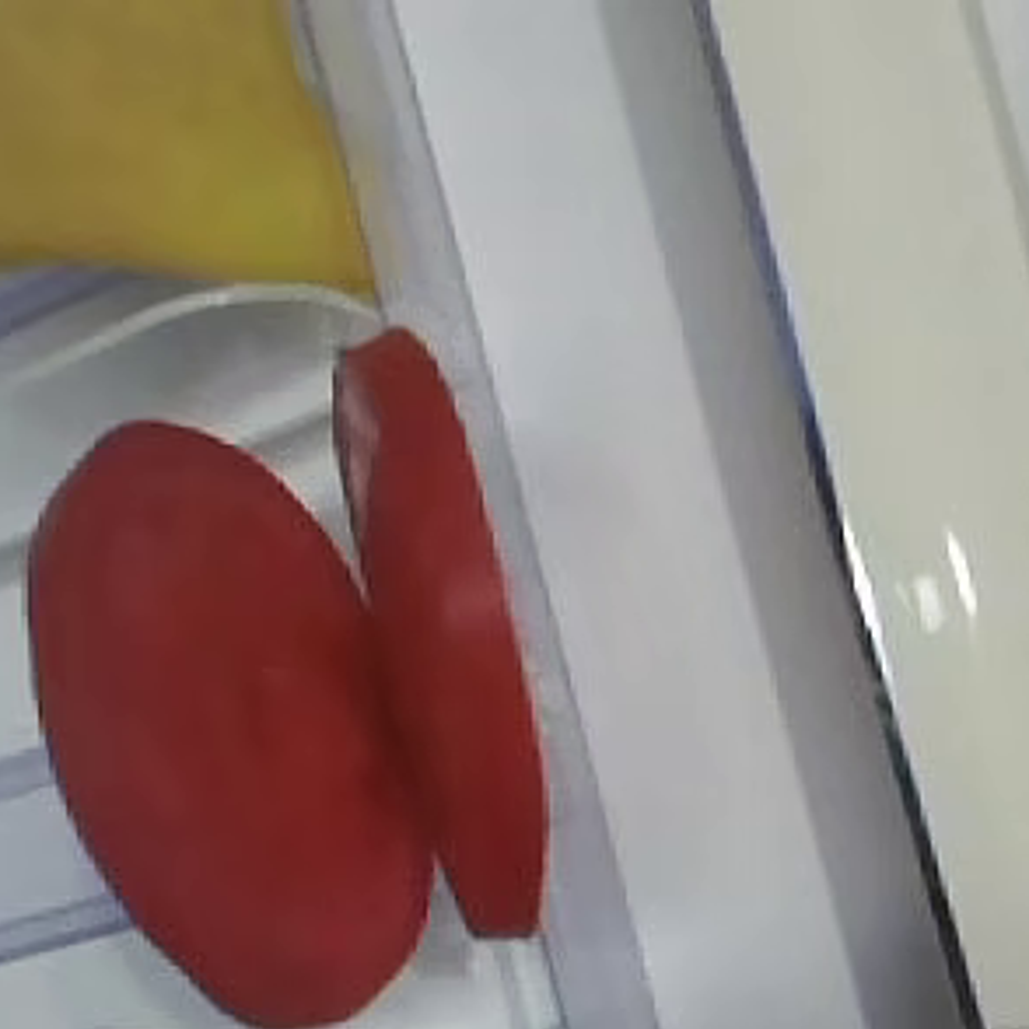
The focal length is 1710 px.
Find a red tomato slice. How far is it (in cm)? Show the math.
Pixel: (208, 680)
Endpoints: (143, 425), (296, 1026)
Size in the image = √((296 − 143)² + (1026 − 425)²) = 620 px
Actual size ≈ 8.3 cm
Distance = focal length × actual size / size in the image = 1710 × 8.3 / 620 = 22.9 cm
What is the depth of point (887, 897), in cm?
25.0
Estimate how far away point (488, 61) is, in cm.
27.1
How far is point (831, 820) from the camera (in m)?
0.25
